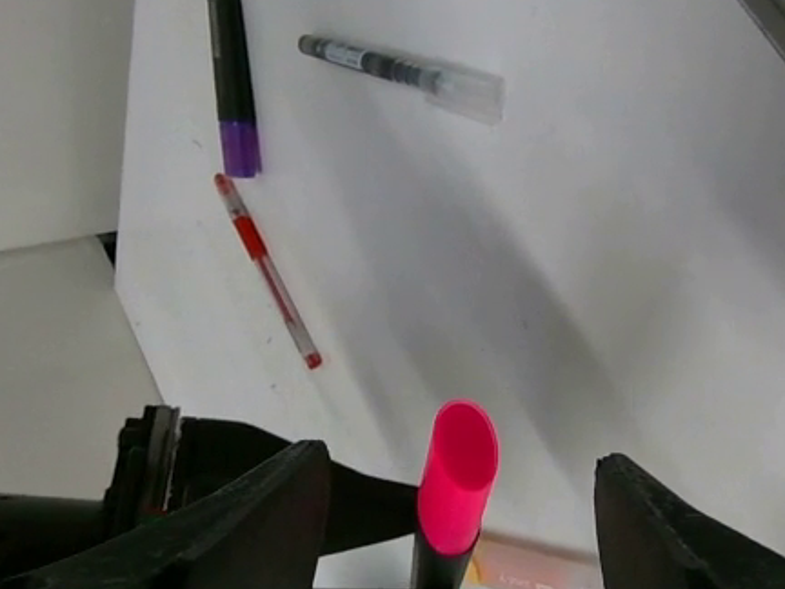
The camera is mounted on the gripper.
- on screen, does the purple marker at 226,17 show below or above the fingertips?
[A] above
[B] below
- [A]
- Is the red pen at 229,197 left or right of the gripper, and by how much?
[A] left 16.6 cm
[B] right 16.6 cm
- [A]
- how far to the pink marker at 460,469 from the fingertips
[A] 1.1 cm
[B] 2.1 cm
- [B]
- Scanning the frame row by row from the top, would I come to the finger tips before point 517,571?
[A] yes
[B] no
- [A]
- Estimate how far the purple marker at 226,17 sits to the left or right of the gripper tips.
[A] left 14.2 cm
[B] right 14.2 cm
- [A]
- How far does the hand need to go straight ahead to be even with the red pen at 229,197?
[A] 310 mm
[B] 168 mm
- [A]
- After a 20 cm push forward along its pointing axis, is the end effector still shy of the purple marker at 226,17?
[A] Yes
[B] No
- [A]
